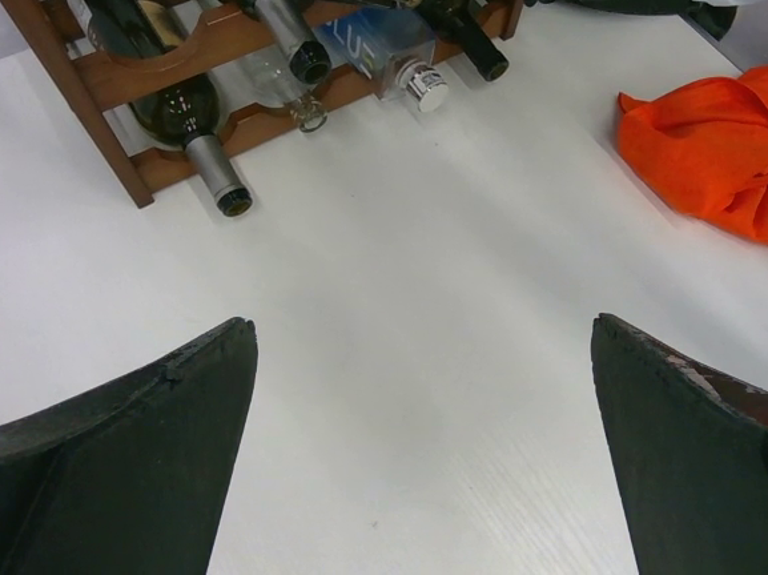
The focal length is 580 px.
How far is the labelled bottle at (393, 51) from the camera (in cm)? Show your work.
True size ≈ 7.1 cm
Opposite edges: (369, 77), (423, 21)
Apparent size = √((423 − 369)² + (77 − 21)²) = 78 px
Depth = focal length × true size ÷ apparent size = 580 × 7.1 ÷ 78 = 52.8 cm
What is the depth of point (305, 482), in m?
0.421
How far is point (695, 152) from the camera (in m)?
0.525
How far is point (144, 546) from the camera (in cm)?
9.0
